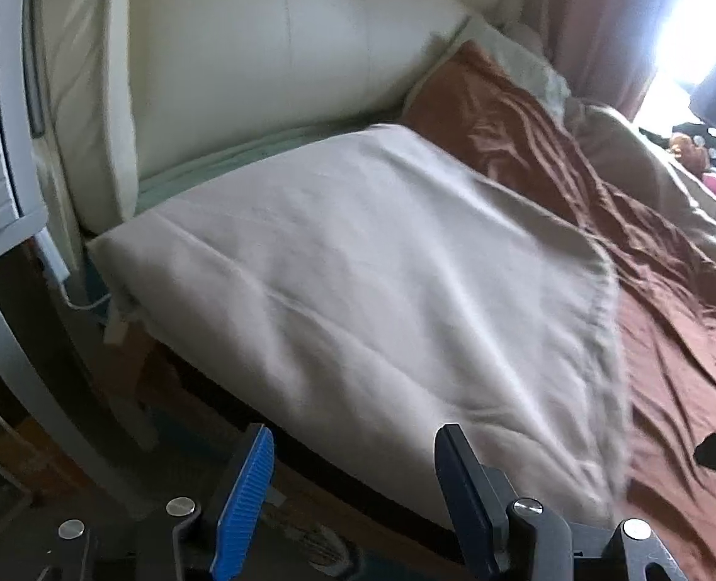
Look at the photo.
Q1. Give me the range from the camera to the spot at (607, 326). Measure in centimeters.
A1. 23.9 cm, roughly.

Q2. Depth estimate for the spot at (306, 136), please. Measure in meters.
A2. The camera is 0.627 m from the spot at (306, 136).

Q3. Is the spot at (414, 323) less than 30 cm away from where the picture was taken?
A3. Yep

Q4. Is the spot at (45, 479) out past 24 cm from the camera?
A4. Yep

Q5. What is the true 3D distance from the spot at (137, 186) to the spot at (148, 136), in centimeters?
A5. Somewhere around 8.0 cm.

